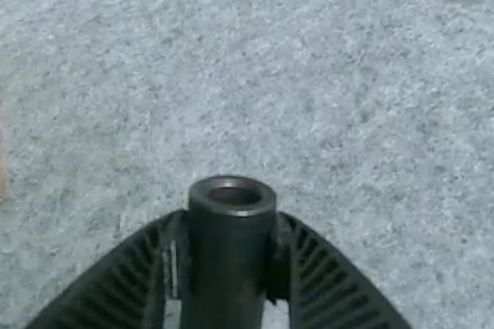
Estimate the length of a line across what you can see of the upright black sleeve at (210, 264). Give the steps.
True size ≈ 2.2 cm
Endpoints: (177, 259), (269, 273)
Size in pixels = √((269 - 177)² + (273 - 259)²) = 93 px
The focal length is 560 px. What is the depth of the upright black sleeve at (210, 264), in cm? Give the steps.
Distance = focal length · true size / size in pixels = 560 · 2.2 / 93 = 13.2 cm
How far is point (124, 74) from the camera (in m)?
0.274
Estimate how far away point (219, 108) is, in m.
0.250
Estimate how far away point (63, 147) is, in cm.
25.1
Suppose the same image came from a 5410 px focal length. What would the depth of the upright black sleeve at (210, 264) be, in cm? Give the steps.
Distance = focal length · true size / size in pixels = 5410 · 2.2 / 93 = 128.0 cm
